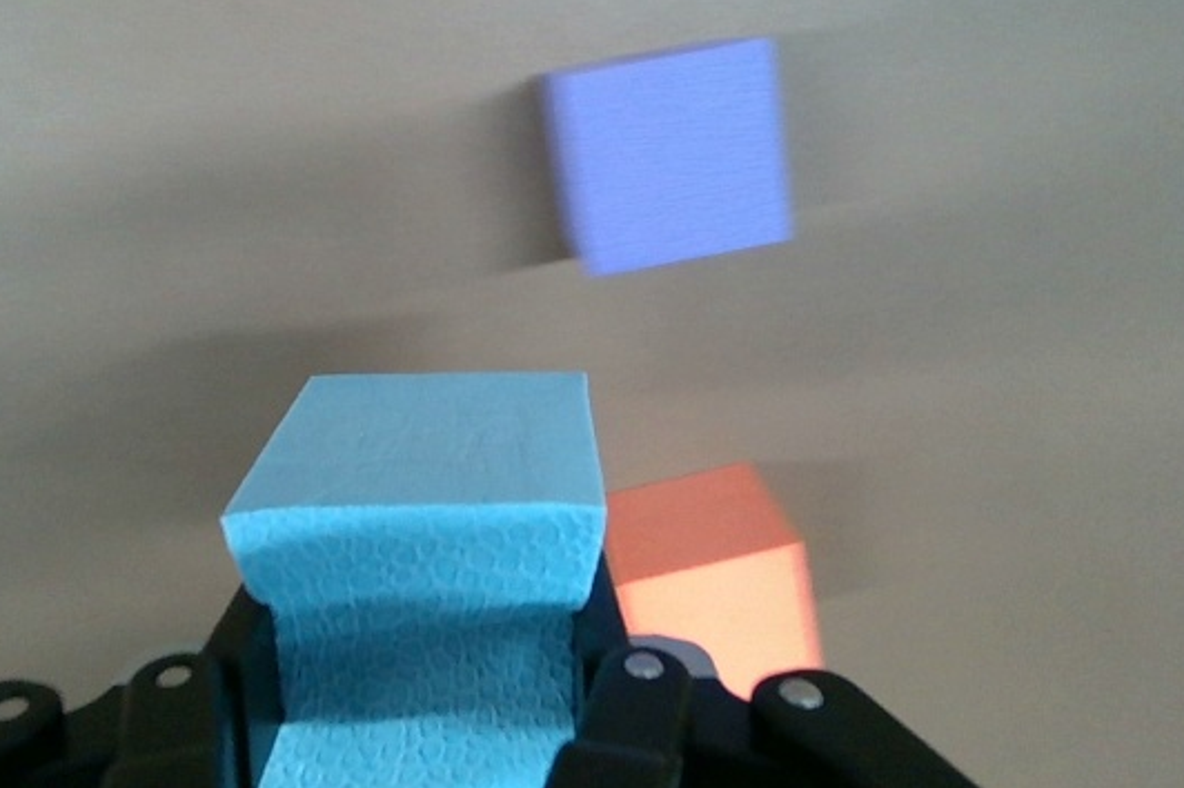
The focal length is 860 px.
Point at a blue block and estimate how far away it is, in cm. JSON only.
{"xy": [417, 524], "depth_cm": 12.8}
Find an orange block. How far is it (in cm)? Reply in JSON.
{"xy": [715, 579], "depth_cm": 29.3}
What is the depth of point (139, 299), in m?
0.32
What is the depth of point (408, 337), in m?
0.32
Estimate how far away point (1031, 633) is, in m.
0.37
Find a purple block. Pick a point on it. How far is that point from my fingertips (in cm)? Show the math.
Where the fingertips would meet: at (431, 593), depth ≈ 16.4 cm
Purple block: at (668, 154), depth ≈ 24.9 cm
Forward = object depth - fingertip depth = 24.9 - 16.4 = 8.5 cm
Right of the fingertips ≈ 6.3 cm
Down from the fingertips ≈ -9.6 cm
Straight-line distance = √(forward² + right² + down²) = √(8.5² + 6.3² + (-9.6)²) = 14.3 cm
